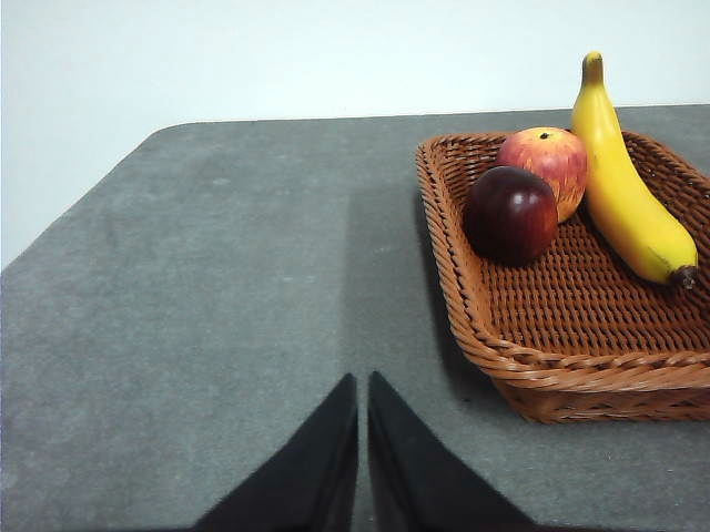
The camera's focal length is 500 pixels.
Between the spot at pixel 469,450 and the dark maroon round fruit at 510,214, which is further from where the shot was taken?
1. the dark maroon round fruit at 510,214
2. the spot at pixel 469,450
1. the dark maroon round fruit at 510,214
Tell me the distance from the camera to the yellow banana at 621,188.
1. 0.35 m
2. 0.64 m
1. 0.35 m
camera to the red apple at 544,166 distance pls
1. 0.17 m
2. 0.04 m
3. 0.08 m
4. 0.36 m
4. 0.36 m
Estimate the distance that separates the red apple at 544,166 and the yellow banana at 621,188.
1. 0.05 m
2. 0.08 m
1. 0.05 m
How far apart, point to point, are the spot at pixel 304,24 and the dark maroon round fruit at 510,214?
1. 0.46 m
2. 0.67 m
1. 0.46 m
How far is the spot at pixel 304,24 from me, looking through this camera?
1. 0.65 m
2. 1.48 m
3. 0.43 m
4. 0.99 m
1. 0.65 m
